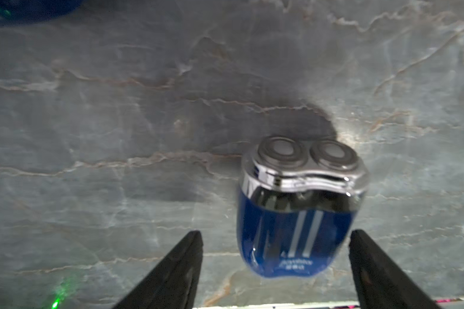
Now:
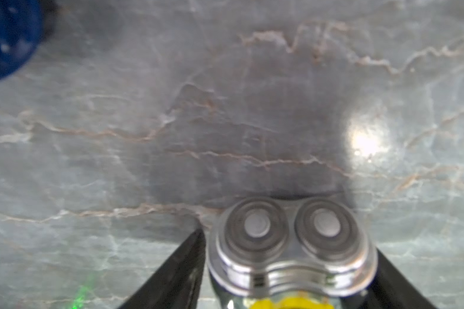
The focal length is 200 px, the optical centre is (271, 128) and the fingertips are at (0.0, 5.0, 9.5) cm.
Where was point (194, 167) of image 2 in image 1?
[204, 114]
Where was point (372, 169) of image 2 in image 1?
[349, 114]
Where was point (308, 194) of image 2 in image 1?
[299, 137]
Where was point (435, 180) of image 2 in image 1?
[395, 124]
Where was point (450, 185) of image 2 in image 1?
[407, 128]
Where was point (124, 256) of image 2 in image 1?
[132, 210]
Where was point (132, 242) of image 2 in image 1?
[141, 194]
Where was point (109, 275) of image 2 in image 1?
[115, 234]
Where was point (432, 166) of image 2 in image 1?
[393, 111]
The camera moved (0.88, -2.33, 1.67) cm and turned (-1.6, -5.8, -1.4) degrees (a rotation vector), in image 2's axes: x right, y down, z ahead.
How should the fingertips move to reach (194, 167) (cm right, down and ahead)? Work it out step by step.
In image 1: (204, 114)
Lens distortion: small
Without the rotation = (204, 114) rotated by (1.6, 5.8, 1.4) degrees = (226, 107)
Shift in y = 107 − 167 = -60 px
Pixels from centre = 107 − 128 = -21 px
Depth = (focal length × move down − pixels from centre × move ahead) ÷ shift = (200 × (-2.33) − (-21) × 1.67) ÷ (-60) = (-466 − (-35.07)) ÷ (-60) = -430.93 ÷ (-60) = 7.2 cm
Right of the camera = (x − centre x) × depth ÷ focal length = (194 − 271) × 7.2 ÷ 200 = -2.8 cm
Down from the camera = (y − centre y) × depth ÷ focal length = (167 − 128) × 7.2 ÷ 200 = 1.4 cm
From the fingertips = (right, down, depth) − fingertips = (-2.8, 1.4, 7.2) − (0.0, 5.0, 9.5) = (-2.8, -3.6, -2.3) cm
Would the fingertips close on that exact spot? no
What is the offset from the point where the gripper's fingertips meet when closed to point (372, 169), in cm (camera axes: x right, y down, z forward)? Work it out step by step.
In image 1: (349, 114)
Lens distortion: small
Without the rotation = (349, 114) rotated by (1.6, 5.8, 1.4) degrees = (374, 110)
Shift in y = 110 − 169 = -59 px
Pixels from centre = 110 − 128 = -18 px
Depth = (focal length × move down − pixels from centre × move ahead) ÷ shift = (200 × (-2.33) − (-18) × 1.67) ÷ (-59) = (-466 − (-30.06)) ÷ (-59) = -435.94 ÷ (-59) = 7.4 cm
Right of the camera = (x − centre x) × depth ÷ focal length = (372 − 271) × 7.4 ÷ 200 = 3.7 cm
Down from the camera = (y − centre y) × depth ÷ focal length = (169 − 128) × 7.4 ÷ 200 = 1.5 cm
From the fingertips = (right, down, depth) − fingertips = (3.7, 1.5, 7.4) − (0.0, 5.0, 9.5) = (3.7, -3.5, -2.1) cm
Would the fingertips close on that exact spot? no
